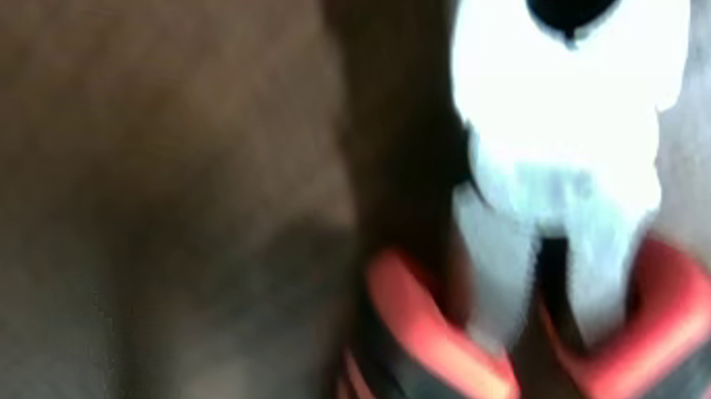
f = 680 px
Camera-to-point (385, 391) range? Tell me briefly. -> Roughly 7.0 cm.
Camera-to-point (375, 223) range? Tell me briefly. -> Roughly 7.8 cm.
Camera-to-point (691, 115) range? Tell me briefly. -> Roughly 7.6 cm.
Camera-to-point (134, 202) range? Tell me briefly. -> Roughly 7.4 cm.
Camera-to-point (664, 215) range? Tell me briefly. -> Roughly 8.1 cm.
